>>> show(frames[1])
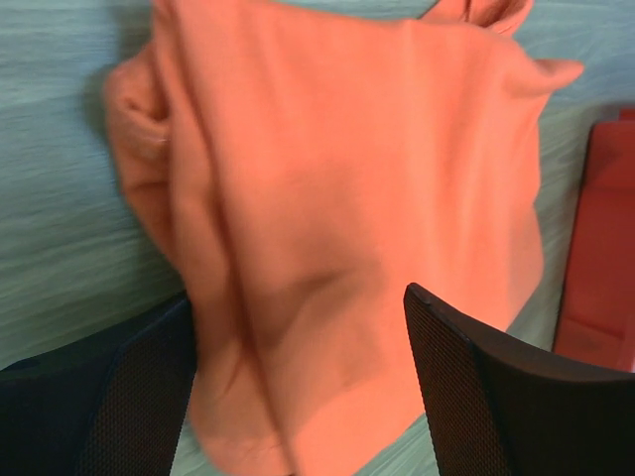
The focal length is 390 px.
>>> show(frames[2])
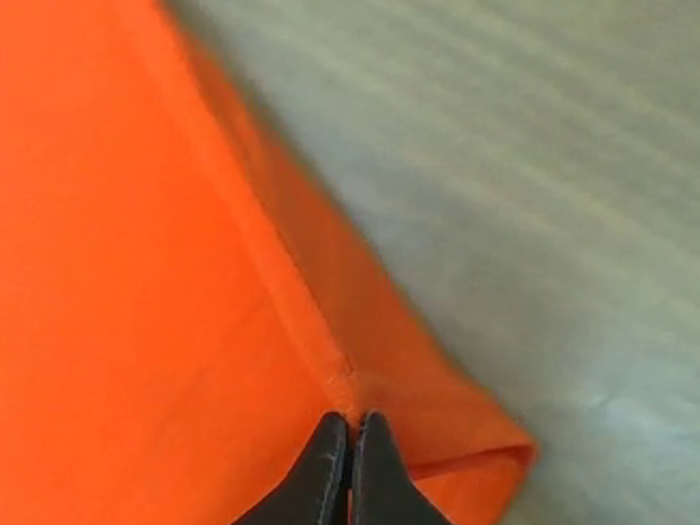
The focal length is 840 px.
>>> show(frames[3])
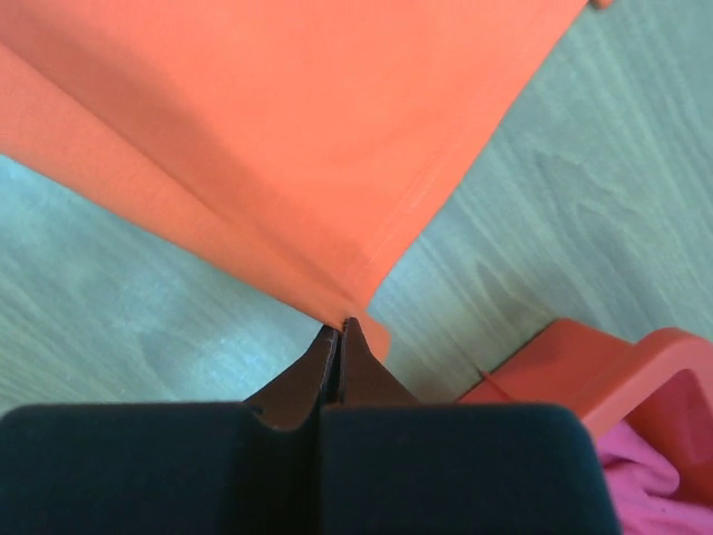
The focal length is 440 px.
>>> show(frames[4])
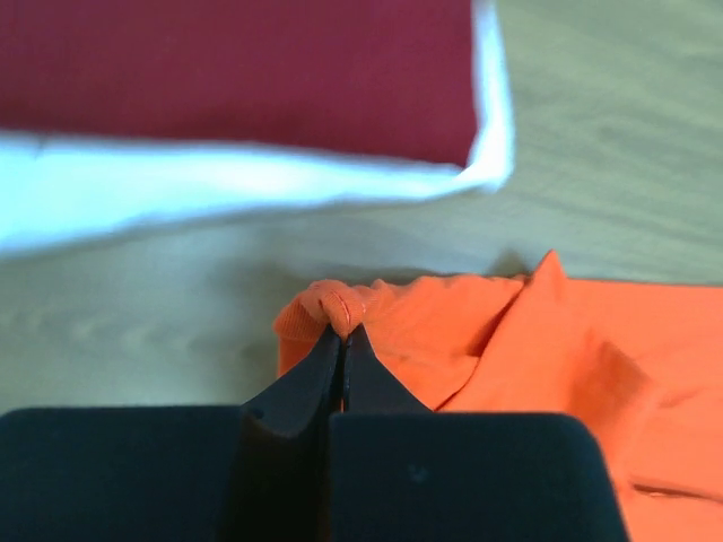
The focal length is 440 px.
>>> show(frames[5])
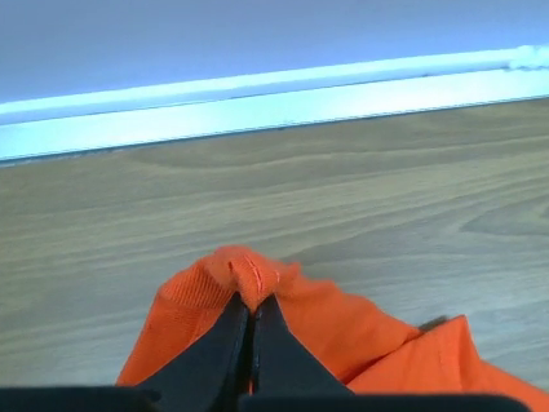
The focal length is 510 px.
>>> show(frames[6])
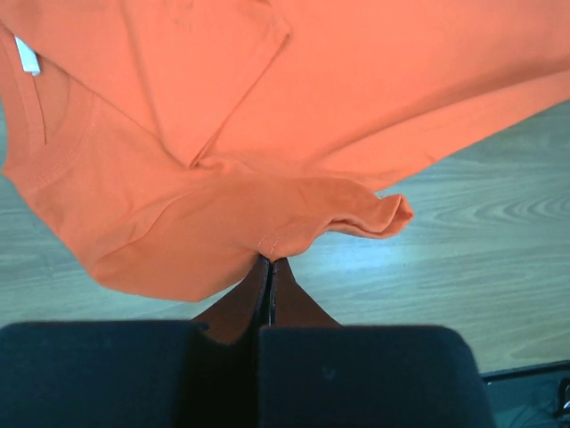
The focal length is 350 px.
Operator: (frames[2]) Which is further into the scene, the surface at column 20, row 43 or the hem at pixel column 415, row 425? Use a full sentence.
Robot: Depth comparison of the surface at column 20, row 43 and the hem at pixel column 415, row 425: the farther is the surface at column 20, row 43.
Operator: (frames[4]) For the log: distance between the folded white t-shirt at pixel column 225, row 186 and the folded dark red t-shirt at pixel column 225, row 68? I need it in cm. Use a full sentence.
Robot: A straight line from the folded white t-shirt at pixel column 225, row 186 to the folded dark red t-shirt at pixel column 225, row 68 would be 5.3 cm long.
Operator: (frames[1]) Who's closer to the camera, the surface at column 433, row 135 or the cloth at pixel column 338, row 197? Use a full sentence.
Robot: Comparing how far the surface at column 433, row 135 and the cloth at pixel column 338, row 197 are from the camera, the nearer is the cloth at pixel column 338, row 197.
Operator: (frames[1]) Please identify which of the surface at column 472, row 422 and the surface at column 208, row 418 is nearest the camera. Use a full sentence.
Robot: Of the surface at column 208, row 418 and the surface at column 472, row 422, the one nearer the lens is the surface at column 472, row 422.
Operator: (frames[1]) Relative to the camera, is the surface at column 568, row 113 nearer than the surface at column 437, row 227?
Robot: No.
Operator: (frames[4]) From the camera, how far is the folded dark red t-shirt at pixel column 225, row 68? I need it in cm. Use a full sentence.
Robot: The folded dark red t-shirt at pixel column 225, row 68 is at a depth of 15.6 cm.
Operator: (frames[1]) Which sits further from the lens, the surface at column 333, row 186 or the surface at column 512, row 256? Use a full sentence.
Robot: For the surface at column 512, row 256 versus the surface at column 333, row 186, the deeper object is the surface at column 512, row 256.
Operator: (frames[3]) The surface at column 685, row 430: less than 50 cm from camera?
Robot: Yes.
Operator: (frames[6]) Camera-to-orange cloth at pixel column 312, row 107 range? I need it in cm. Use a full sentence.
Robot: The orange cloth at pixel column 312, row 107 appears at a camera distance of 32.0 cm.
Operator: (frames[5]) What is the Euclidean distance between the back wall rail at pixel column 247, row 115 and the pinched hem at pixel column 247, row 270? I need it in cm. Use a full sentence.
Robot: From the back wall rail at pixel column 247, row 115 to the pinched hem at pixel column 247, row 270 it is 15.4 cm.
